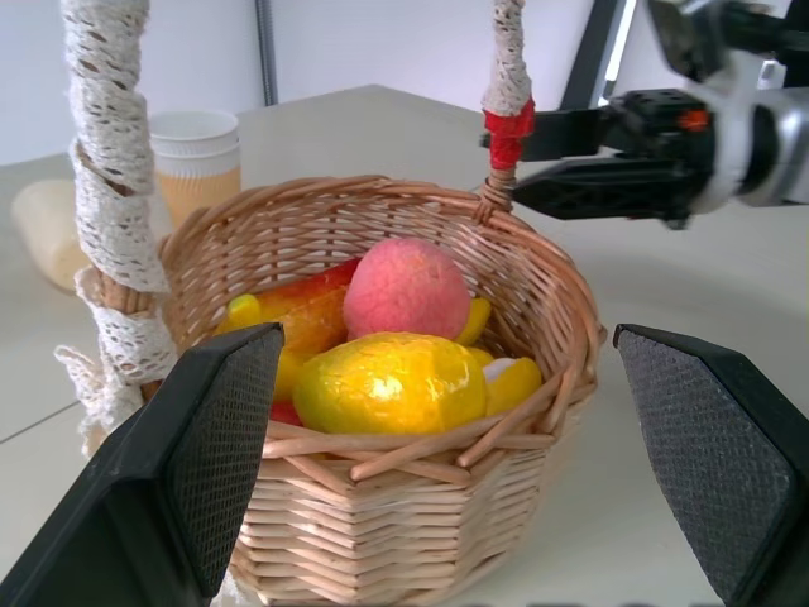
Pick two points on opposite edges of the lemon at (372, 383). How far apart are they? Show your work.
True size ≈ 6.8 cm
Opposite edges: (297, 383), (484, 383)
Size in the image = 484 - 297 = 187 px
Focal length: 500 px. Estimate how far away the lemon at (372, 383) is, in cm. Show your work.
Distance = focal length · true size / size in the image = 500 · 6.8 / 187 = 18.2 cm
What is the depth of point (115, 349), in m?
0.14
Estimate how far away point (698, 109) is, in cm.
22.9
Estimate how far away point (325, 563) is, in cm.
16.7
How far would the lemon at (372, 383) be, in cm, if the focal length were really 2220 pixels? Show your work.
Distance = focal length · true size / size in the image = 2220 · 6.8 / 187 = 80.7 cm
